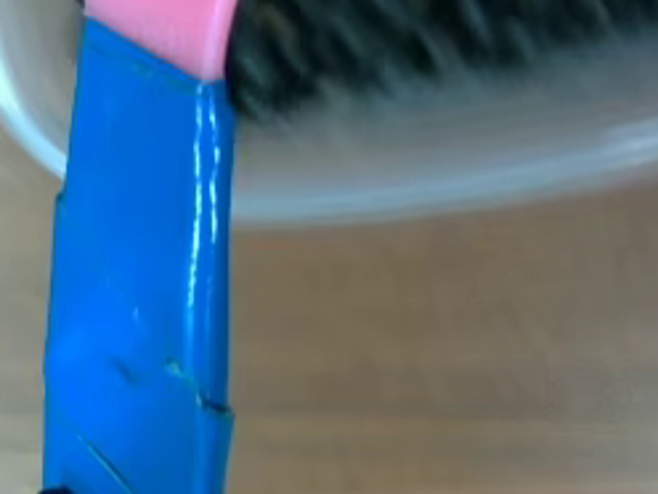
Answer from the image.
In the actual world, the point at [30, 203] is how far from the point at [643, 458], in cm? 17.8 cm
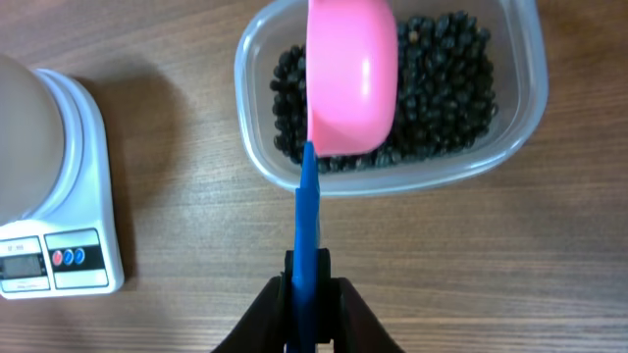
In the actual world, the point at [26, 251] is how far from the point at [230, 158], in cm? 23.1 cm
